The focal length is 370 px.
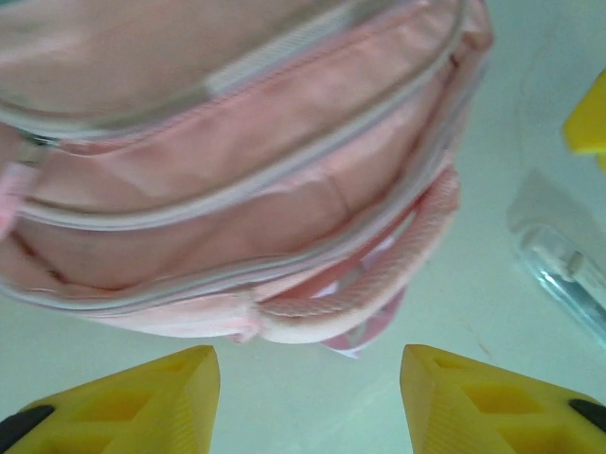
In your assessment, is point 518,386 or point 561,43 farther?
point 561,43

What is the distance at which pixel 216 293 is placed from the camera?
0.15 meters

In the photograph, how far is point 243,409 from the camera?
0.21 meters

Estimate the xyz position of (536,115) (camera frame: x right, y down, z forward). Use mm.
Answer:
(206, -98, 326)

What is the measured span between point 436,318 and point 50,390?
0.23 meters

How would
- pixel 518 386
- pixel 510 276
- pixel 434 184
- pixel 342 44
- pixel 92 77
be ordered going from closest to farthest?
pixel 518 386 < pixel 92 77 < pixel 342 44 < pixel 434 184 < pixel 510 276

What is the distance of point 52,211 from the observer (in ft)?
0.42

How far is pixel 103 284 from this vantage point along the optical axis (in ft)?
0.48

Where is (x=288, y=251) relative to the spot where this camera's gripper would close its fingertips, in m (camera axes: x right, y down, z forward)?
(-0.008, -0.024, 0.072)

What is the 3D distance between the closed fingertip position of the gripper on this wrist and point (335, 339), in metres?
0.13

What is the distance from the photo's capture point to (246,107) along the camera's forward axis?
14.4 cm

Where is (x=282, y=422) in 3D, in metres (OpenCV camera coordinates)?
(-0.012, 0.112, 0.212)

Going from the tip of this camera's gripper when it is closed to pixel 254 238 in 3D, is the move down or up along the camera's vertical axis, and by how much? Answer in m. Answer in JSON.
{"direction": "up", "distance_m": 0.029}

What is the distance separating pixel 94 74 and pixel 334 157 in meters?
0.10

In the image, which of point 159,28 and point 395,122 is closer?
point 159,28

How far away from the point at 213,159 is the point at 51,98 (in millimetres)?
53

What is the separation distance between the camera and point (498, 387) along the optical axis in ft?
0.23

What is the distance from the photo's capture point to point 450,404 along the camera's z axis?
0.06m

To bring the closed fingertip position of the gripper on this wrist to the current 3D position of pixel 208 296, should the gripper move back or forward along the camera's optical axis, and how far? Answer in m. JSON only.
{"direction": "forward", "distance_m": 0.056}

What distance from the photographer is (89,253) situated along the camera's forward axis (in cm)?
14.4

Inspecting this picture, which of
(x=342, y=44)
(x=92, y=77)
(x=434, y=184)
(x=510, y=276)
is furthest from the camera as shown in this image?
(x=510, y=276)

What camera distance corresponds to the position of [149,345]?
199 millimetres

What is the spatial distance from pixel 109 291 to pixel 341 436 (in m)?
0.16

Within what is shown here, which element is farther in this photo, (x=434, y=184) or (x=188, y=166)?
(x=434, y=184)

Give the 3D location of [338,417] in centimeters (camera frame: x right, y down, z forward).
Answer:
(2.1, 11.5, 22.2)

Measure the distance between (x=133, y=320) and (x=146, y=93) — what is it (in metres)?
0.09

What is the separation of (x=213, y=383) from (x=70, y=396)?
3.1 centimetres
